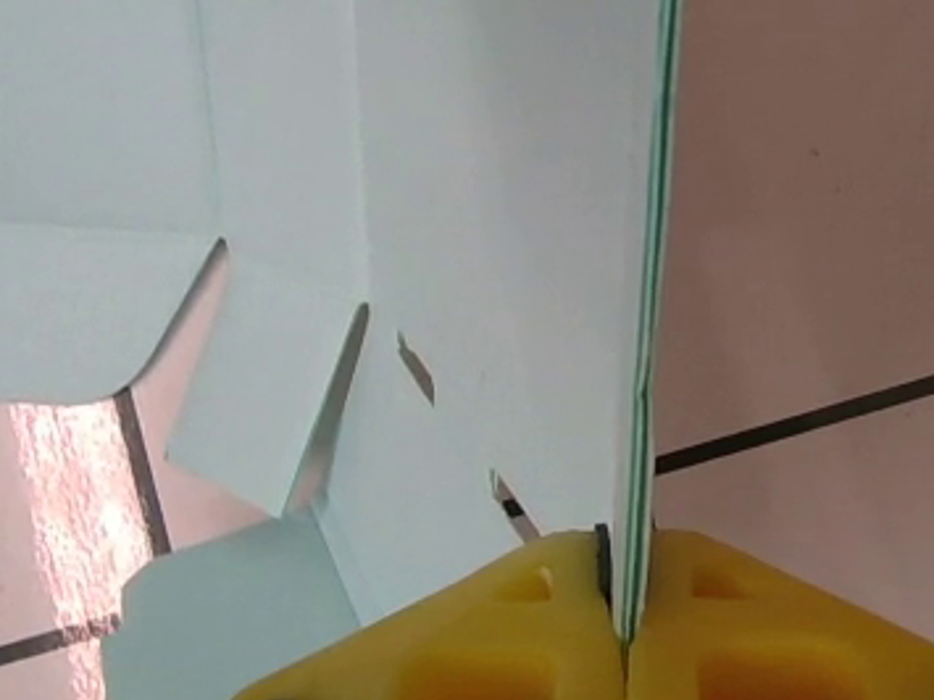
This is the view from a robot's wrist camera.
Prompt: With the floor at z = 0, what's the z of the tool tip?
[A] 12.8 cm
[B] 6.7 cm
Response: A

